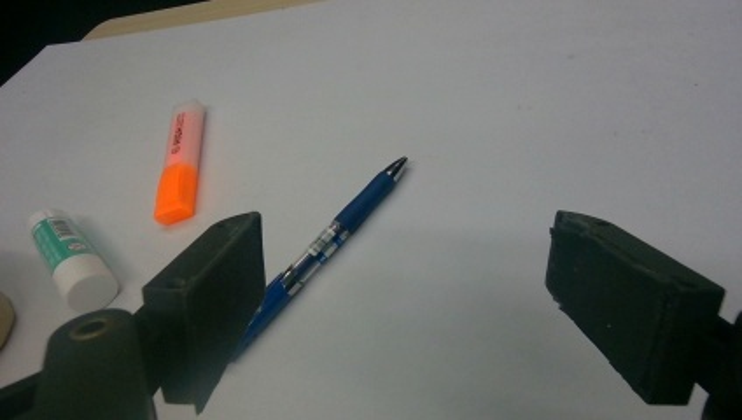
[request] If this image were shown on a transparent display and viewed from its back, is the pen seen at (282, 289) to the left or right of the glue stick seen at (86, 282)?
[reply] Left
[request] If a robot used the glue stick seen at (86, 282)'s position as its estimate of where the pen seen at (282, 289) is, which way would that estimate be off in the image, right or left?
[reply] Left
